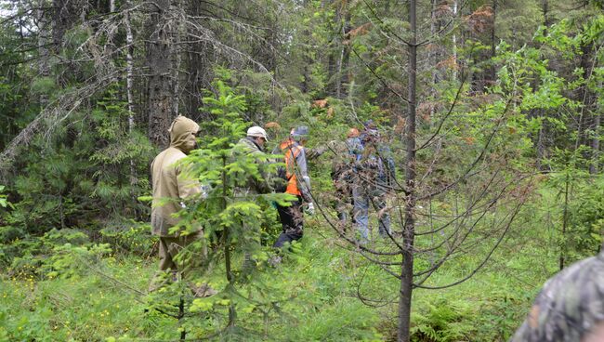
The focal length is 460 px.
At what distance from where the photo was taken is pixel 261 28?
9203mm

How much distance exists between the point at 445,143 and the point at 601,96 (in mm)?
3676

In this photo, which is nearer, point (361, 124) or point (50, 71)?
point (361, 124)

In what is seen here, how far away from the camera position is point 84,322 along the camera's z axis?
16.8ft

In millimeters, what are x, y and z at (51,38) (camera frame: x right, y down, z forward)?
(-5965, -3154, 10984)

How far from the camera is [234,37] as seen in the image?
945 centimetres

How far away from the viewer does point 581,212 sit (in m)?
4.69

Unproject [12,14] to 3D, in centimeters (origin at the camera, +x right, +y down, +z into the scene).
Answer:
(-765, -414, 1219)

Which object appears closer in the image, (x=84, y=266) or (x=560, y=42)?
(x=84, y=266)

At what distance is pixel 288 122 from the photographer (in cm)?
415

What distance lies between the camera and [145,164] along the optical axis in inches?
359

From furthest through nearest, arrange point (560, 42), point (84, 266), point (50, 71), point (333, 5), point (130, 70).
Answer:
point (50, 71)
point (130, 70)
point (560, 42)
point (333, 5)
point (84, 266)

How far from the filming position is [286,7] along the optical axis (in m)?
9.47

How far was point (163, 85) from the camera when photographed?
829cm

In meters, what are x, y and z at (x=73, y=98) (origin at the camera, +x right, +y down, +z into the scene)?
(-3.91, -1.25, 7.91)

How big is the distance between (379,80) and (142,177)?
7.16 metres

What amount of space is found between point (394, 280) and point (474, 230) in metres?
1.42

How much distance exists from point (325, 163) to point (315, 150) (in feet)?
0.54

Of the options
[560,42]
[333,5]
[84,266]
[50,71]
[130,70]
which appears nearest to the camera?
[84,266]

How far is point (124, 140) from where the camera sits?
28.2 feet

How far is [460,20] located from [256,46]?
22.1ft

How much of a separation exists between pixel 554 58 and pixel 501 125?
21304mm

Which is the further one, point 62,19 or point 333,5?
point 62,19
